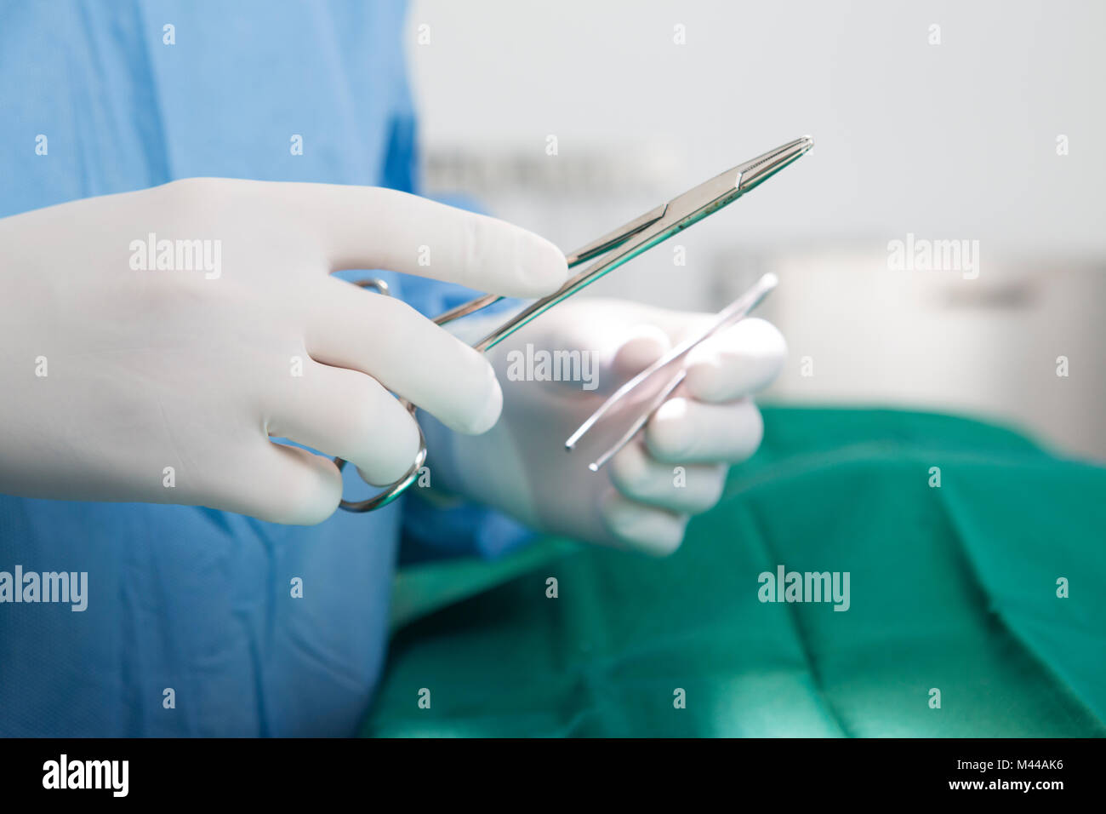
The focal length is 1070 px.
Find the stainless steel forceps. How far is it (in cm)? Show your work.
Position in the image: (612, 260)
Edge pixels: (341, 505), (812, 140)
Apparent size = √((812 - 341)² + (505 - 140)²) = 596 px
Real size ≈ 16.7 cm
Depth = focal length · real size / apparent size = 1070 · 16.7 / 596 = 30.0 cm
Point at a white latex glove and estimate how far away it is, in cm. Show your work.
Position in the image: (646, 462)
Edge pixels: (437, 485), (782, 362)
Apparent size = √((782 - 437)² + (485 - 362)²) = 366 px
Real size ≈ 12.8 cm
Depth = focal length · real size / apparent size = 1070 · 12.8 / 366 = 37.4 cm
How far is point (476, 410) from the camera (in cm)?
31.3
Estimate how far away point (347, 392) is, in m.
0.29
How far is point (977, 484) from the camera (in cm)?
40.7
